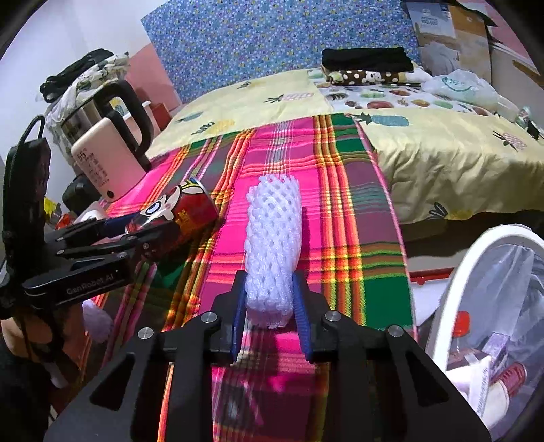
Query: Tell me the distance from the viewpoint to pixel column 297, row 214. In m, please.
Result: approx. 0.142 m
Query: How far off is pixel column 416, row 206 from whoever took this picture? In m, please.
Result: approx. 0.412 m
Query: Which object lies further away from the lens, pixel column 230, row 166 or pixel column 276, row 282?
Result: pixel column 230, row 166
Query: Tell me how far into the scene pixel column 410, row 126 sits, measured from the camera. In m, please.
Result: approx. 0.391 m
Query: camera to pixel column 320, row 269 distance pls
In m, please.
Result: approx. 0.148 m
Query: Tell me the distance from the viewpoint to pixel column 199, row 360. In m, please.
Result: approx. 0.053 m
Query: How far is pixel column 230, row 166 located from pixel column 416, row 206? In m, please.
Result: approx. 0.423 m
